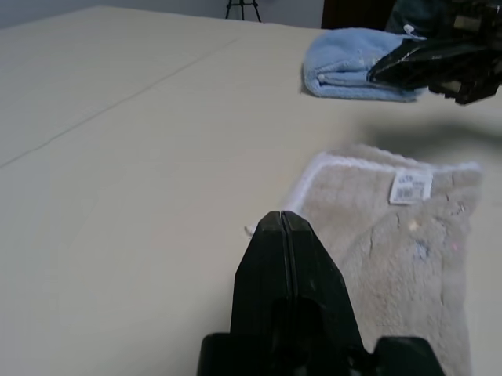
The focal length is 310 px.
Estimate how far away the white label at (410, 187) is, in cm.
28.7
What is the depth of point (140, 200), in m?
0.271
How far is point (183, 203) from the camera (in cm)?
26.7
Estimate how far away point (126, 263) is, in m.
0.222
